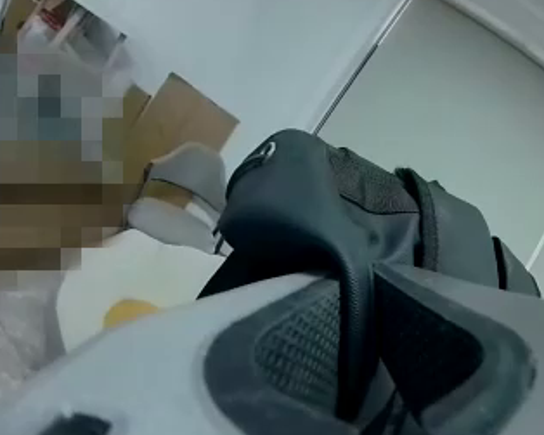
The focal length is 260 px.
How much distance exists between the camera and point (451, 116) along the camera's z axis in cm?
125.7

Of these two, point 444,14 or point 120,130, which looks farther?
point 120,130

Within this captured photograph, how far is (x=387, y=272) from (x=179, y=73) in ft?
6.32

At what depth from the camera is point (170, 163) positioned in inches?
54.84

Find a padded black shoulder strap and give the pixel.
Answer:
(319, 215)

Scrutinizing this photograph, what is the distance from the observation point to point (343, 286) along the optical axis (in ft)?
0.33

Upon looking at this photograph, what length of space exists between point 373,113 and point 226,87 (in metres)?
0.94

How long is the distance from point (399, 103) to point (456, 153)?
490 mm

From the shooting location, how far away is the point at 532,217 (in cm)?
117.6

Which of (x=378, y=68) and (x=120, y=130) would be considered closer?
(x=378, y=68)

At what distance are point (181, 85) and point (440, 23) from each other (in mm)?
1803

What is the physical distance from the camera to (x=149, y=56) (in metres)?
1.70

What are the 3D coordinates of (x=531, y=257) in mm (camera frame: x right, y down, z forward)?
(1619, 401, 1223)

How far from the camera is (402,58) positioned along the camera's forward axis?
4.248 feet

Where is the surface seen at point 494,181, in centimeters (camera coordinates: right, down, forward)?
(134.9, -14.5, 123.0)

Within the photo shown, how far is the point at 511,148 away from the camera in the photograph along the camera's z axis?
114.7cm

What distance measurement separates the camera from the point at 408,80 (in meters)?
1.31
